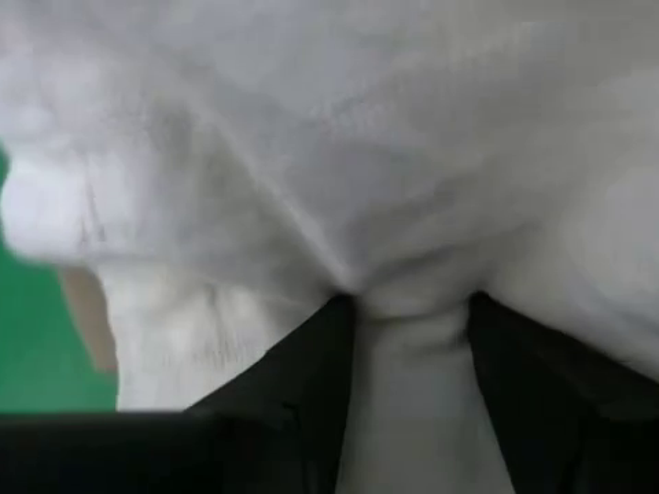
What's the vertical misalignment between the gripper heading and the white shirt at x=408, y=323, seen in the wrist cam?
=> That's 0.1 centimeters up, gripper frame.
